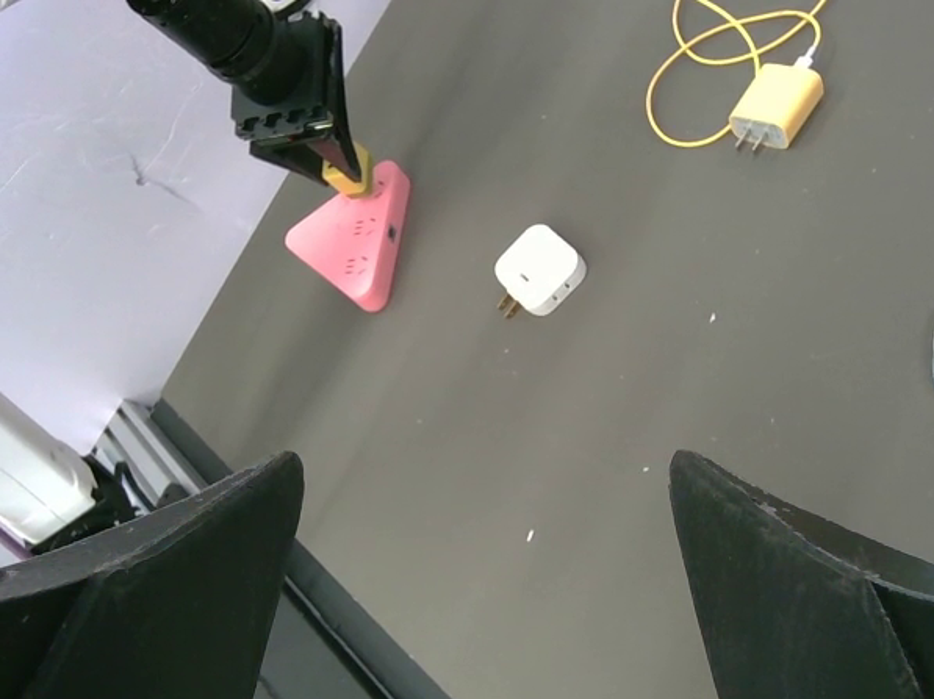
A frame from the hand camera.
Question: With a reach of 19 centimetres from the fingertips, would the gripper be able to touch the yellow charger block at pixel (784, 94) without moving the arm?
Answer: No

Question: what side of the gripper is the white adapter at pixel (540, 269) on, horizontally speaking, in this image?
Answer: Right

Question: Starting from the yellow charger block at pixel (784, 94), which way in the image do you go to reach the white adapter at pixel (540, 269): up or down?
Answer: Down

